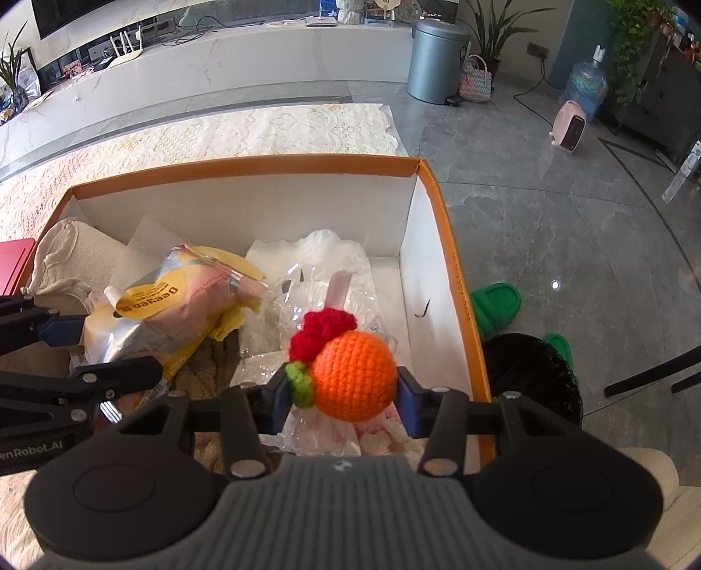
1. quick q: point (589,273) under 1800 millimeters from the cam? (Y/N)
Y
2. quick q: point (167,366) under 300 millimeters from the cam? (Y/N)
Y
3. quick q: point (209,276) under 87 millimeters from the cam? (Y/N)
N
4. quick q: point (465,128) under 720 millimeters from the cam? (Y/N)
N
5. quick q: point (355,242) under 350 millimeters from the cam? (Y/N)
Y
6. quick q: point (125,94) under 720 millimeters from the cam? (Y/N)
N
